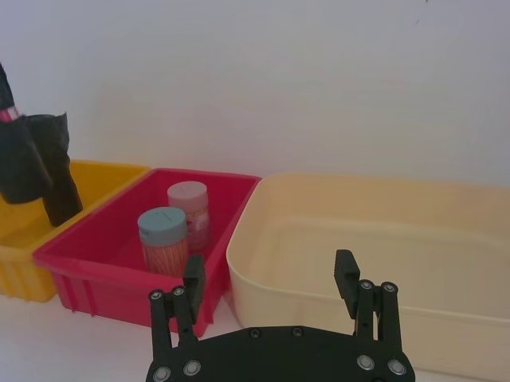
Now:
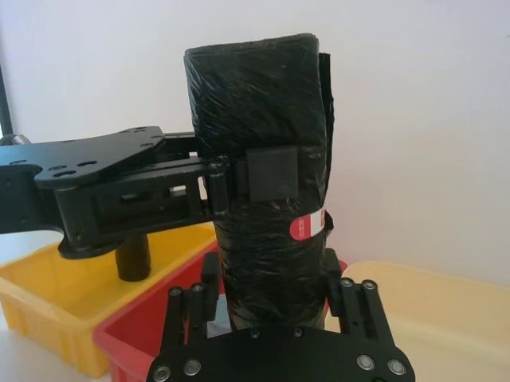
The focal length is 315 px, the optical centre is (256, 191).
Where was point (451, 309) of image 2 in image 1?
[349, 198]
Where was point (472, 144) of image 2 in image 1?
[353, 57]
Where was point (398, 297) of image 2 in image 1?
[309, 197]
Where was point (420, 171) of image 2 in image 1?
[316, 86]
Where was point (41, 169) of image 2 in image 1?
out of view
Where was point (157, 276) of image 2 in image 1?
[89, 208]
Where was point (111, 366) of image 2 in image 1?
[58, 282]
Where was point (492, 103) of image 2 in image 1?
[363, 18]
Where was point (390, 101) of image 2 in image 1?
[285, 23]
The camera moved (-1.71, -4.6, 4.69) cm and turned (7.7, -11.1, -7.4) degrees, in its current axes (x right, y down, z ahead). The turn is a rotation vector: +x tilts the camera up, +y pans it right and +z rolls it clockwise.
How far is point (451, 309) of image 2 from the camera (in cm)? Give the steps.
In image 1: (349, 198)
Lens distortion: small
Without the rotation = (349, 198) rotated by (-7.7, 11.1, 7.4) degrees = (418, 260)
Disparity in y = 260 − 309 = -49 px
Pixels from centre = 260 − 191 = 69 px
Depth = (focal length × move down − pixels from centre × move ahead) / disparity = (315 × (-4.6) − 69 × 4.69) / (-49) = (-1449 − 323.61) / (-49) = -1772.61 / (-49) = 36.2 cm
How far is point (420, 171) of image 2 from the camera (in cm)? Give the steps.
In image 1: (316, 86)
Lens distortion: small
Without the rotation = (316, 86) rotated by (-7.7, 11.1, 7.4) degrees = (390, 139)
Disparity in y = 139 − 171 = -32 px
Pixels from centre = 139 − 191 = -52 px
Depth = (focal length × move down − pixels from centre × move ahead) / disparity = (315 × (-4.6) − (-52) × 4.69) / (-32) = (-1449 − (-243.88)) / (-32) = -1205.12 / (-32) = 37.7 cm
